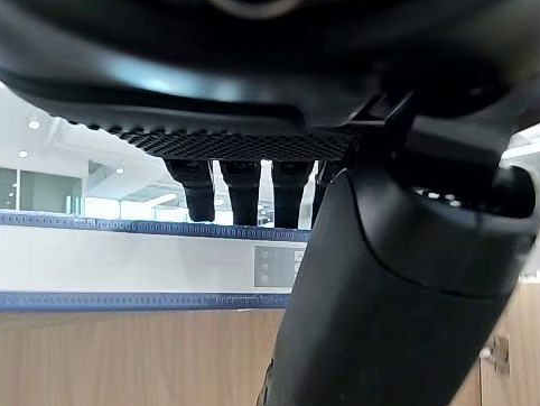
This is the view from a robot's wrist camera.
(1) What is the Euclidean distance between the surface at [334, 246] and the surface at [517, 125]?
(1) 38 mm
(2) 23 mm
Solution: (1)
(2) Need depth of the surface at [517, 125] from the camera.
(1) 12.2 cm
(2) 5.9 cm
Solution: (2)
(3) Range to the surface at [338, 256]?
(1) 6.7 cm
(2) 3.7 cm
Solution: (1)
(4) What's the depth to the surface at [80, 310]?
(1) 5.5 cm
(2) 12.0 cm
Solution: (2)
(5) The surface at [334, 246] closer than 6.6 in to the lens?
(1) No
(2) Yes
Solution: (2)
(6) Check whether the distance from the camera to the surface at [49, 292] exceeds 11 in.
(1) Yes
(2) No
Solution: (2)
